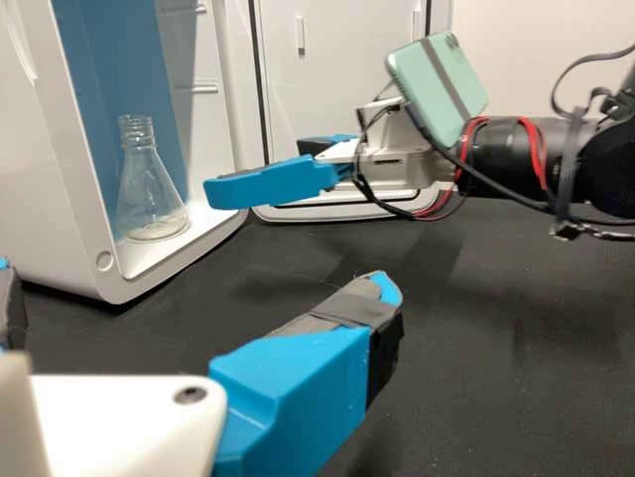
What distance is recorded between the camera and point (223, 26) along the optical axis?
534 millimetres

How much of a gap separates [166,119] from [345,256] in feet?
1.04

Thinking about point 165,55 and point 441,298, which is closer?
point 441,298

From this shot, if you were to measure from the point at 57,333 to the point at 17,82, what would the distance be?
0.22 metres

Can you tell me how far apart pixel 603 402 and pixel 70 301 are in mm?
480

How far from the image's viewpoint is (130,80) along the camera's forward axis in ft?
2.00

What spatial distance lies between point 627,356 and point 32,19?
51.7 centimetres

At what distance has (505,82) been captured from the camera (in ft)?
2.32

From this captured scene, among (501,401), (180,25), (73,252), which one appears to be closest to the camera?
(501,401)

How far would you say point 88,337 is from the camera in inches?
16.05

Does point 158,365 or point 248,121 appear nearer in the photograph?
point 158,365

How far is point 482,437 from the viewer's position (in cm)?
28.4

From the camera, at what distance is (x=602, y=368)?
0.34 metres

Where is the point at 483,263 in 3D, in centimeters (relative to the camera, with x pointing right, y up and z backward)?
(18.7, -2.6, -49.6)

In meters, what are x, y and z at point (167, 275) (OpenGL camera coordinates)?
(-0.165, -0.040, -0.495)

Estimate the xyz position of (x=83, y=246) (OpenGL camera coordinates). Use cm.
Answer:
(-20.6, -0.6, -40.0)

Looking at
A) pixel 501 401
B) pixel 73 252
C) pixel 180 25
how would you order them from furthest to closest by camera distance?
1. pixel 180 25
2. pixel 73 252
3. pixel 501 401

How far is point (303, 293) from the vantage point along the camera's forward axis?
458mm

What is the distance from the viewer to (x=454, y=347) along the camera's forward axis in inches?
14.46

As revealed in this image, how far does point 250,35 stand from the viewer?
0.55 m

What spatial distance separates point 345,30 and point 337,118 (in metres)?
0.10

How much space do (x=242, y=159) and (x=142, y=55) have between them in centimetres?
18.4

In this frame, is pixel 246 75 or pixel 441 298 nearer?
pixel 441 298
